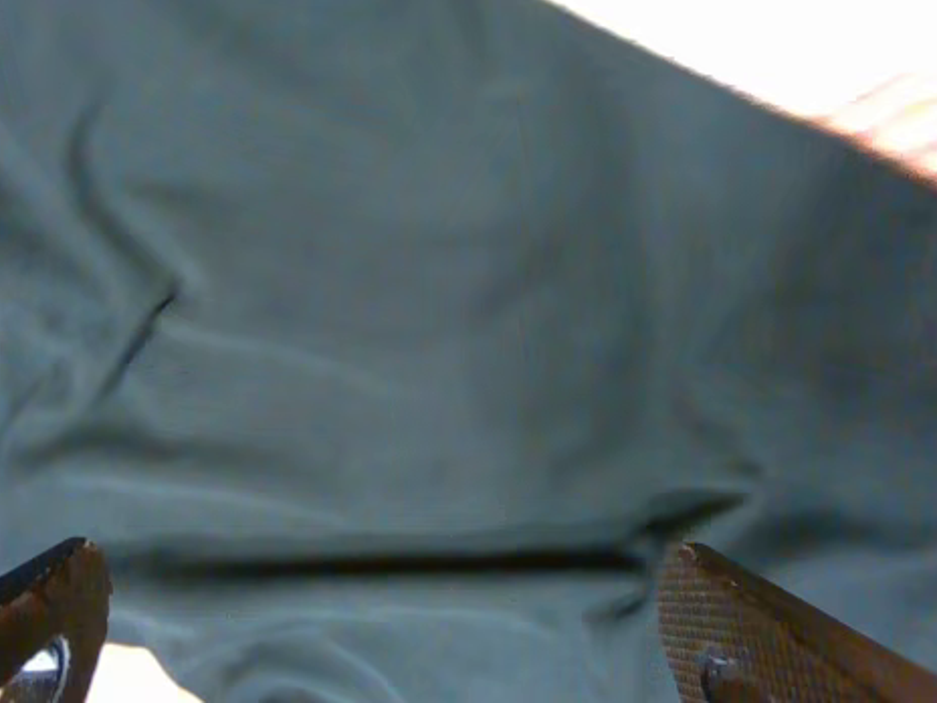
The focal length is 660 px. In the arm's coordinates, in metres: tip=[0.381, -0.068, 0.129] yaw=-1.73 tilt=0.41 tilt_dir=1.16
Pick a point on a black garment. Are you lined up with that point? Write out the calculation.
Black garment: pixel (412, 312)
Spot straight below the gripper: (548, 320)
Offset right in the picture ≈ -0.047 m
Offset up in the picture ≈ -0.004 m
Picture right, in the arm's axes = (cos(yaw), sin(yaw)) = (cos(-1.73), sin(-1.73)) = (-0.159, -0.987)
Picture up, in the arm's axes = (-sin(yaw), cos(yaw)) = (0.987, -0.159)
Move = offset right × picture right + offset up × picture up = -0.047 × (-0.159, -0.987) + (-0.004) × (0.987, -0.159) = (0.004, 0.047) m
Goal = tip + move = (0.381, -0.068) + (0.004, 0.047) = (0.385, -0.021) m
Length of the move = √(0.004² + 0.047²) = 0.047 m
Lined up (within 0.02 m)? 0.047 ≥ 0.02, so no
